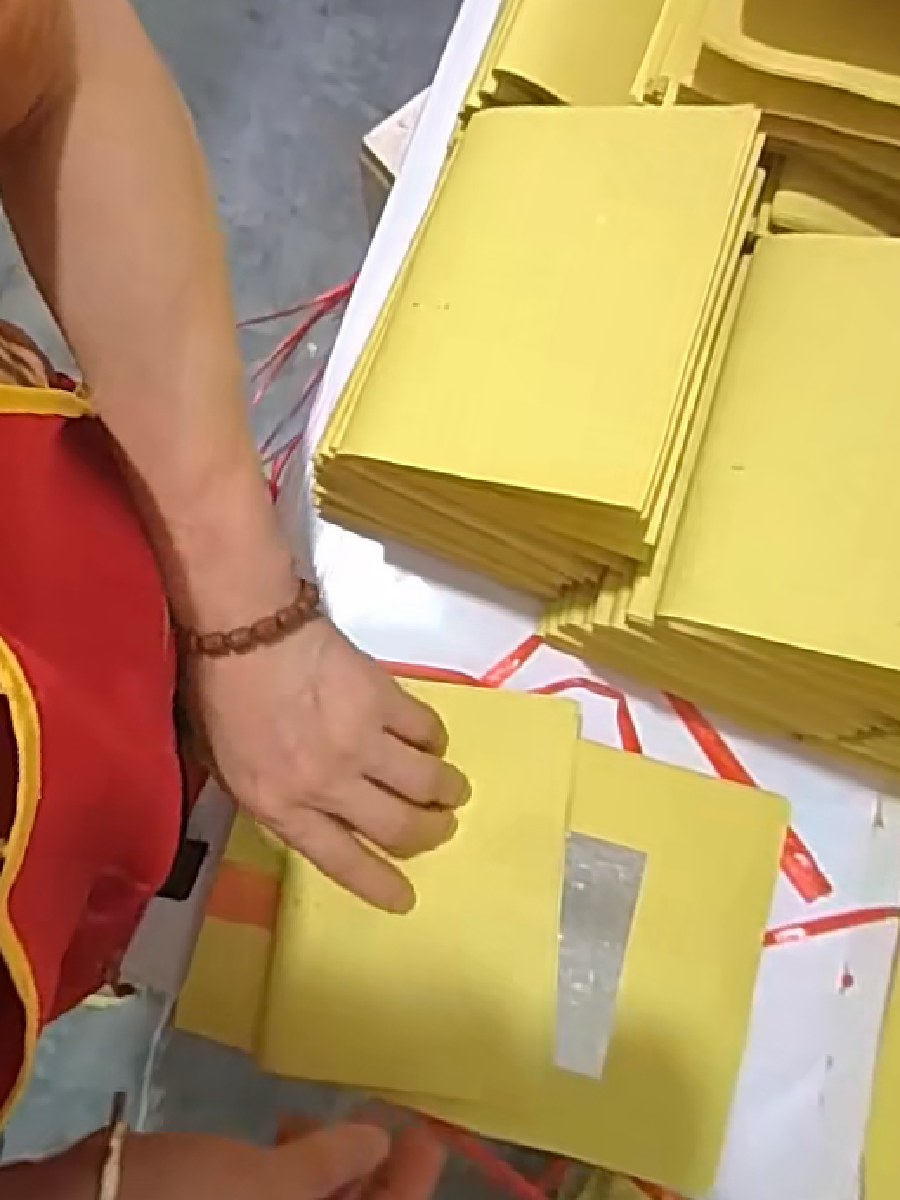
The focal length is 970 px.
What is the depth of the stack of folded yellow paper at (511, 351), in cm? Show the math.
Endpoints: (610, 105), (467, 572)
Actual span ~ 19.5 cm
Span in pixels = sqrt((610 - 467)**2 + (572 - 105)**2) = 488 px
Distance = focal length * actual span / span in pixels = 970 * 19.5 / 488 = 38.8 cm
